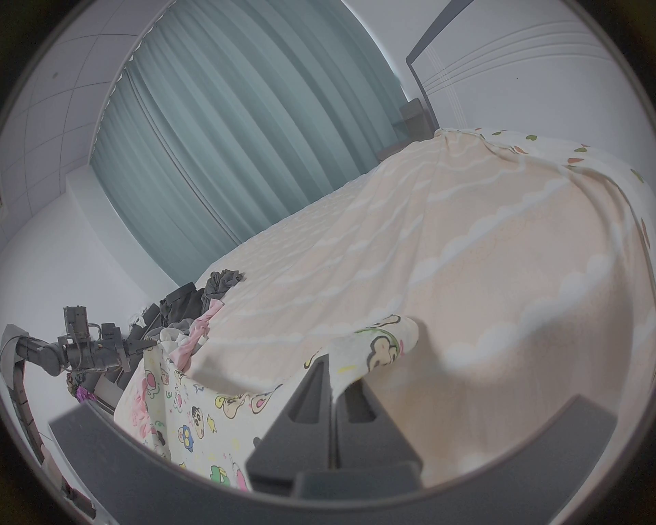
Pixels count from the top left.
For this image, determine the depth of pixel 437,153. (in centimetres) The camera is 27 centimetres from pixel 437,153.
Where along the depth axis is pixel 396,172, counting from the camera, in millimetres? Somewhere near 342 millimetres.
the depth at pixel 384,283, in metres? Its depth is about 0.20 metres.
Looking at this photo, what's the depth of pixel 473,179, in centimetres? Looks like 15 centimetres.
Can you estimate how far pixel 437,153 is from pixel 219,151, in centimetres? I'd say 145 centimetres.
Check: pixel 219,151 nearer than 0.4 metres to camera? no
